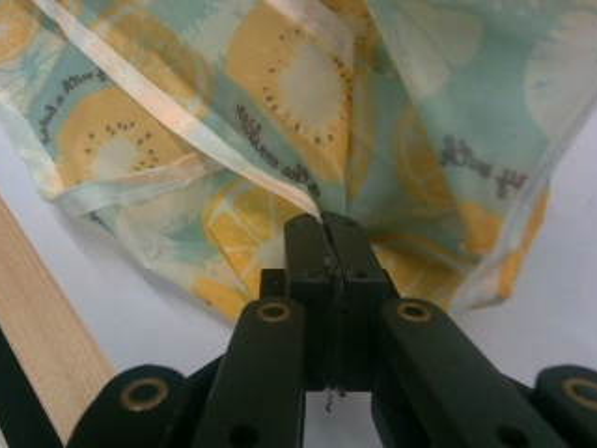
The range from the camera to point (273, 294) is 3.5 in.
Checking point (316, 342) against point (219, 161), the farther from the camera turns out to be point (219, 161).
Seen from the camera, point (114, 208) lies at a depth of 5.7 in.
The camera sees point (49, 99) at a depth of 6.4 in.
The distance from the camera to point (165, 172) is 5.8 in.
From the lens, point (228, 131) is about 5.7 in away.
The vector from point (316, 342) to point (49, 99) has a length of 6.0 in.
